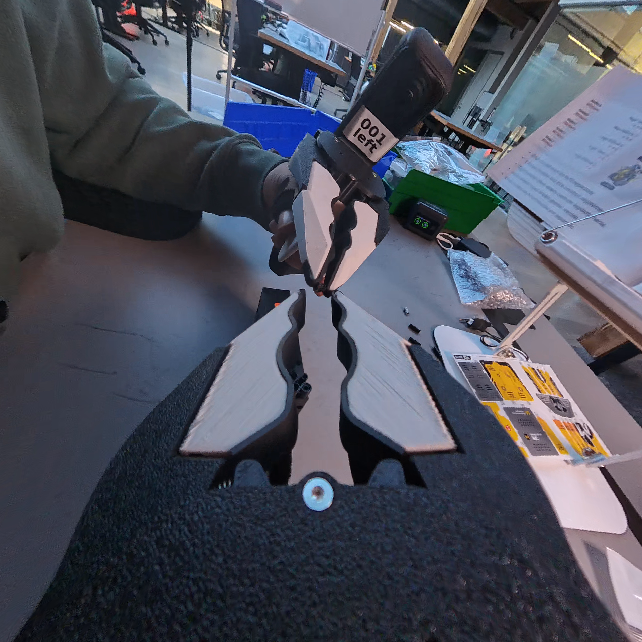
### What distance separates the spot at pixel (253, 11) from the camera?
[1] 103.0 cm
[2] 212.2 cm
[2]

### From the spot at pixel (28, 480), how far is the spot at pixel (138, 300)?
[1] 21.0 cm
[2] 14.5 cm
[2]

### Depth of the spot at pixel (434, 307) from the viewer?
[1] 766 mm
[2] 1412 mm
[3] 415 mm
[3]

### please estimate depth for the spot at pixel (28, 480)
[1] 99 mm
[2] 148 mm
[2]

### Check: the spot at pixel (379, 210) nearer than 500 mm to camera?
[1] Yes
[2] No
[1]

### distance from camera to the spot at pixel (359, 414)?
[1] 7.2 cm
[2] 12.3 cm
[1]

